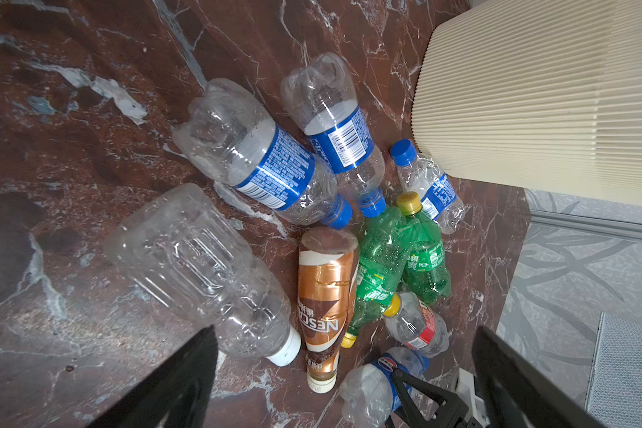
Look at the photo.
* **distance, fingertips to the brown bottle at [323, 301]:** 150 millimeters
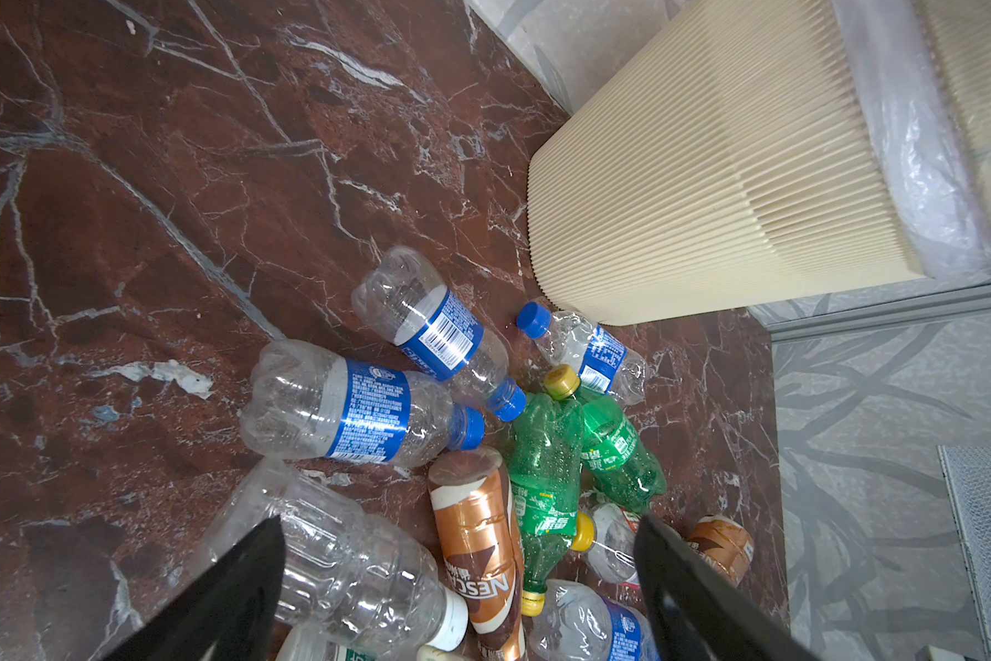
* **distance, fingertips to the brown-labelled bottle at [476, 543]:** 175 millimeters
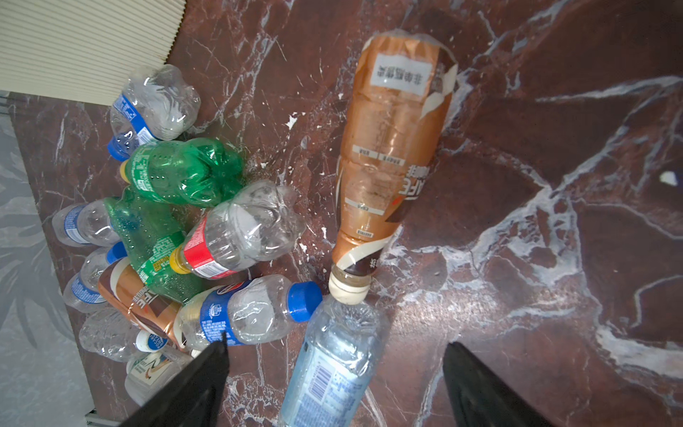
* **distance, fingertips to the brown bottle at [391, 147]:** 97 millimeters
